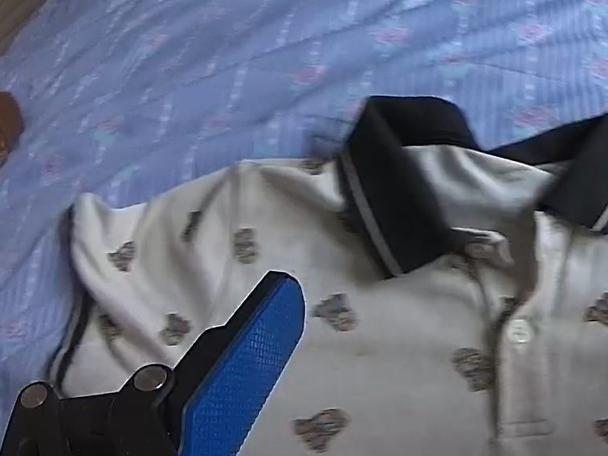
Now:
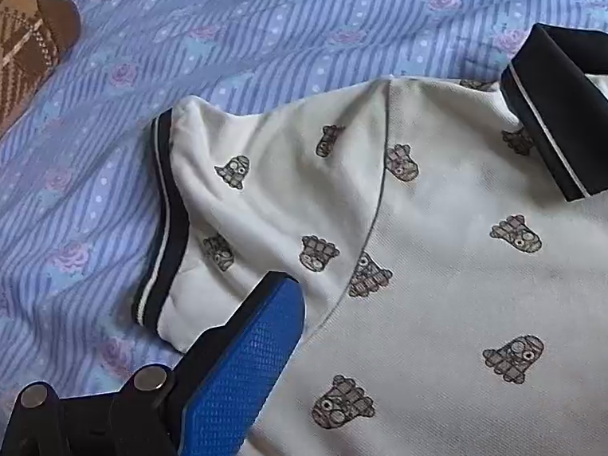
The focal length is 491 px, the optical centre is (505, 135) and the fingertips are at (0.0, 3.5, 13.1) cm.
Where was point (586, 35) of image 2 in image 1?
[417, 103]
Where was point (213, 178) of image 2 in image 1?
[103, 264]
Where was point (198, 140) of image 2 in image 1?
[91, 232]
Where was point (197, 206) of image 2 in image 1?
[90, 289]
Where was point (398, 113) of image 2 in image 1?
[243, 198]
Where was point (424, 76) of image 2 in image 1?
[274, 158]
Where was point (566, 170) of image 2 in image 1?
[380, 249]
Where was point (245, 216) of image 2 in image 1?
[125, 297]
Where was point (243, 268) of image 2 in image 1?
[126, 340]
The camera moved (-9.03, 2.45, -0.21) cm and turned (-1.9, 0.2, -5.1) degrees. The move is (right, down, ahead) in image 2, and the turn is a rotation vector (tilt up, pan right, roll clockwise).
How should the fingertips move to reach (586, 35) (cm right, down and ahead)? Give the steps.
Same point in image 1: (417, 103)
Lens distortion: small
With the camera's turn undone = (417, 103) rotated by (1.9, -0.2, 5.1) degrees = (419, 79)
Parallax in x = 419 - 586 = -167 px
Pixels from centre = 419 - 505 = -86 px
Depth = (focal length * move right - pixels from centre * move ahead) / parallax = (491 * (-9.03) - (-86) * (-0.21)) / (-167) = (-4433.73 - 18.06) / (-167) = -4451.79 / (-167) = 26.7 cm
Right of the camera = (x - centre x) * depth / focal length = (586 - 505) * 26.7 / 491 = 4.4 cm
Down from the camera = (y - centre y) * depth / focal length = (35 - 135) * 26.7 / 491 = -5.4 cm
From the fingertips = (right, down, depth) - fingertips = (4.4, -5.4, 26.7) - (0.0, 3.5, 13.1) = (4.4, -8.9, 13.6) cm
Between the fingers? no
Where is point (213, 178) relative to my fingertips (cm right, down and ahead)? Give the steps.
Same point in image 1: (103, 264)
Lens distortion: too large to triangulate
Estimated depth ~ 19.4 cm
Right of the camera ~ -13.2 cm
Down from the camera ~ 1.9 cm
From the fingertips = (right, down, depth) - fingertips = (-13.2, 1.9, 19.4) - (0.0, 3.5, 13.1) = (-13.2, -1.6, 6.3) cm
Between the fingers? no
